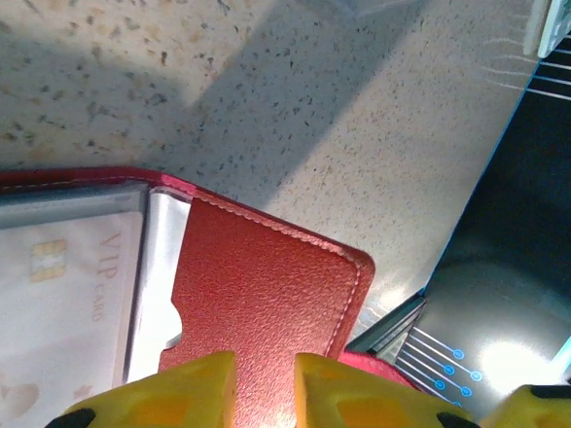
How far must the jaws travel forward to reach the level of the red cover located at (267, 291)? I need it in cm. Number only.
2.2
how much do we translate the arm in the plane at right angles to the fingers to target the red cover located at (267, 291)
I need it in cm. Number only. Positive means right and up.
(0.0, 0.8)
